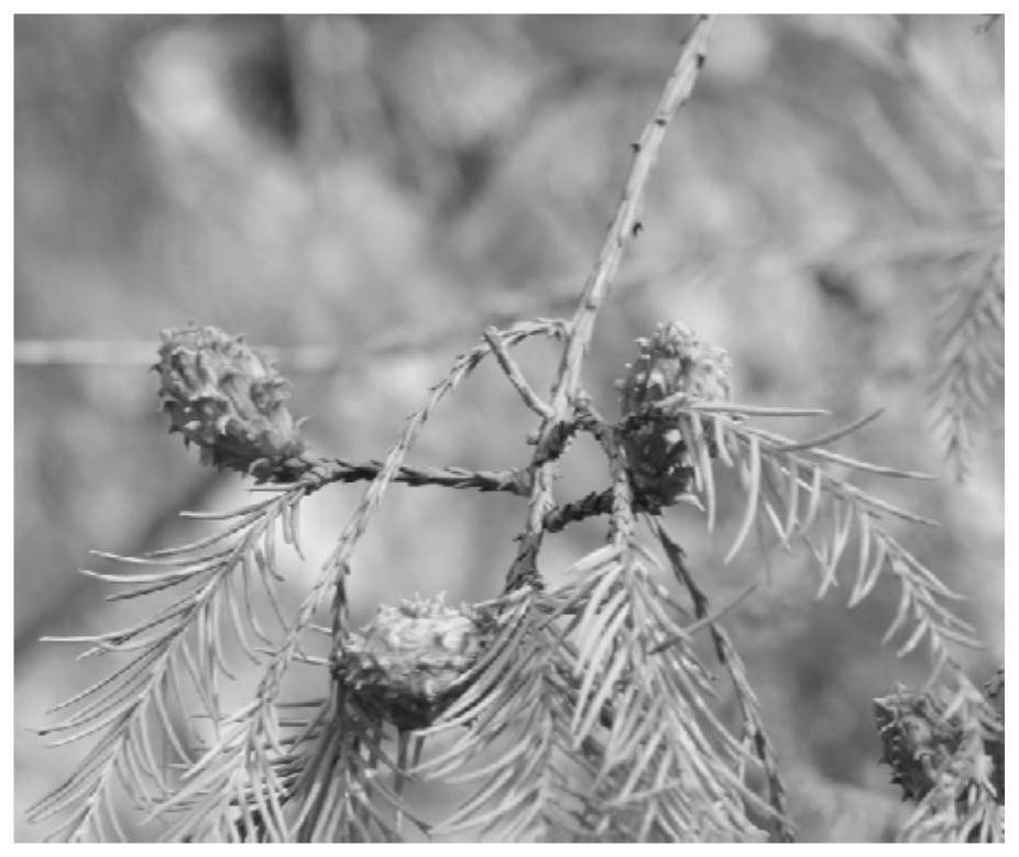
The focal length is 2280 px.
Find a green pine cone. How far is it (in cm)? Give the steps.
Position in the image: (227, 402)
Edges: (165, 330), (287, 471)
Apparent size = √((287 - 165)² + (471 - 330)²) = 186 px
True size ≈ 3.6 cm
Depth = focal length × true size / apparent size = 2280 × 3.6 / 186 = 44.1 cm
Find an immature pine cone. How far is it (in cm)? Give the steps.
Position in the image: (663, 431)
Edges: (652, 500), (685, 326)
Apparent size = √((685 - 652)² + (500 - 326)²) = 177 px
True size ≈ 3.2 cm
Depth = focal length × true size / apparent size = 2280 × 3.2 / 177 = 41.2 cm
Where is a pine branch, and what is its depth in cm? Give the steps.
Position in the image: (599, 293)
Edges: (506, 583), (704, 15)
Apparent size = √((704 - 506)² + (583 - 15)²) = 602 px
True size ≈ 11.8 cm
Depth = focal length × true size / apparent size = 2280 × 11.8 / 602 = 44.7 cm
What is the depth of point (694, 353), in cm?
40.7
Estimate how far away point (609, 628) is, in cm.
37.0
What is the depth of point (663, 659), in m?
0.37
